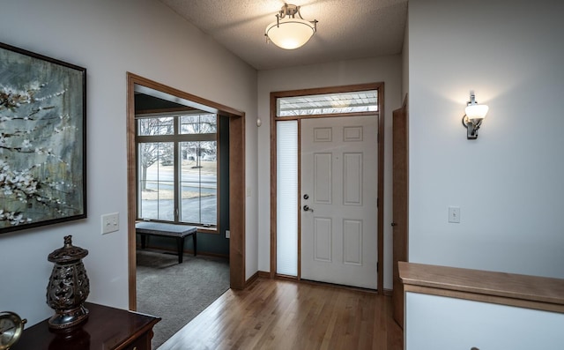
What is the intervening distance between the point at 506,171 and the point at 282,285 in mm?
2605

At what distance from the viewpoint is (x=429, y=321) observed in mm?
1100

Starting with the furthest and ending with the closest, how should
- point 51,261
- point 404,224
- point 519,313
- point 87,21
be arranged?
point 404,224, point 87,21, point 51,261, point 519,313

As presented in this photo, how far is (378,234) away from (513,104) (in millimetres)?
1823

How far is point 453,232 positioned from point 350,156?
149 centimetres

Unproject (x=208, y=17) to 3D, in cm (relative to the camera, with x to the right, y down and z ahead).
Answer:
(-61, -131, 243)

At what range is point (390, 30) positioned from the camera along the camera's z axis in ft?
8.87

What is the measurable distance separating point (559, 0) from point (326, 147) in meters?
2.24

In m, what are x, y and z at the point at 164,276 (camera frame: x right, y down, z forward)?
(-1.55, 1.33, 3.85)

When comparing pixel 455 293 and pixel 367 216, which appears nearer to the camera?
pixel 455 293

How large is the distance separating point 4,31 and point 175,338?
2.34 m

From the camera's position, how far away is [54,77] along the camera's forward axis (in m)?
1.44

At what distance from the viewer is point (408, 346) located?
3.72ft

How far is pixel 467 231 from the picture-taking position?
218cm

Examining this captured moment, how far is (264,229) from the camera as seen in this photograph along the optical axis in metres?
3.86

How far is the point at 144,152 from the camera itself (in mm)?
5180

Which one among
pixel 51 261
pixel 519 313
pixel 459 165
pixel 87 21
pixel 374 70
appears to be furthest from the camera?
pixel 374 70

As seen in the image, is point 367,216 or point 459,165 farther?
point 367,216

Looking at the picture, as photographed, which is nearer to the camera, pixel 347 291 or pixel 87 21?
pixel 87 21

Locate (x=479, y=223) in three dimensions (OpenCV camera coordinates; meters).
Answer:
(1.46, 0.36, 2.16)

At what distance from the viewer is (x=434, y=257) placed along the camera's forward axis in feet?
7.37

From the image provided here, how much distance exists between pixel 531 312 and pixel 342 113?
2.79 metres

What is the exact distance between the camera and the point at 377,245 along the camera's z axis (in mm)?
3371
